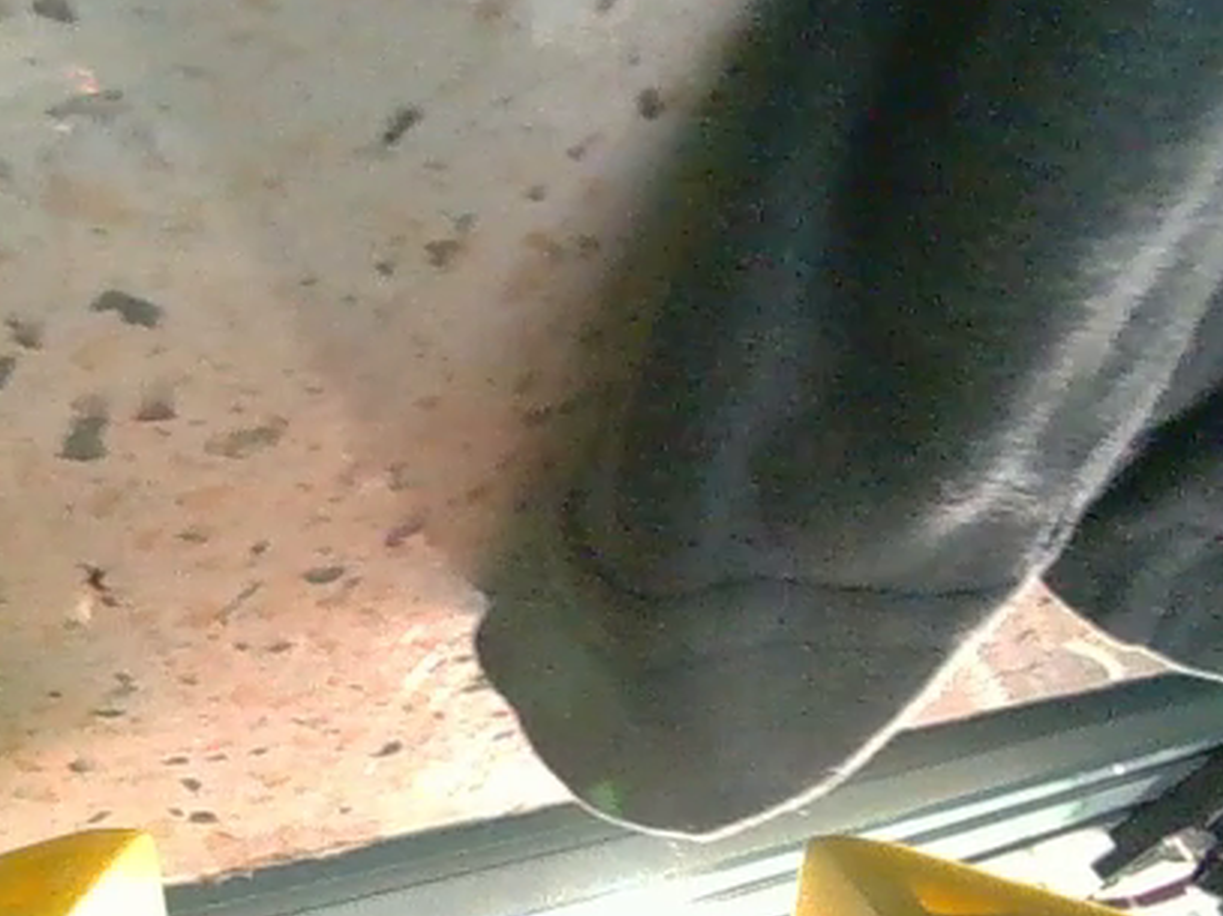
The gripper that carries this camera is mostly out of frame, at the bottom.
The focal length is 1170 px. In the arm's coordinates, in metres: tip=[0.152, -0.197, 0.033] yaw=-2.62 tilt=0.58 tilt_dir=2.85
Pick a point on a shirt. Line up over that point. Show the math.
Shirt: pixel (761, 647)
Where the gripper would land: (367, 649)
Offset right in the picture ≈ 0.027 m
Offset up in the picture ≈ 0.011 m
Picture right, in the arm's axes = (cos(yaw), sin(yaw)) = (cos(-2.62), sin(-2.62)) = (-0.867, -0.498)
Picture up, in the arm's axes = (-sin(yaw), cos(yaw)) = (0.498, -0.867)
Move = offset right · picture right + offset up · picture up = 0.027 · (-0.867, -0.498) + 0.011 · (0.498, -0.867) = (-0.018, -0.023) m
Target = tip + move = (0.152, -0.197) + (-0.018, -0.023) = (0.134, -0.220) m
Distance to move = √((-0.018)² + (-0.023)²) = 0.029 m
Lined up already (within 0.02 m)? 0.029 ≥ 0.02, so no
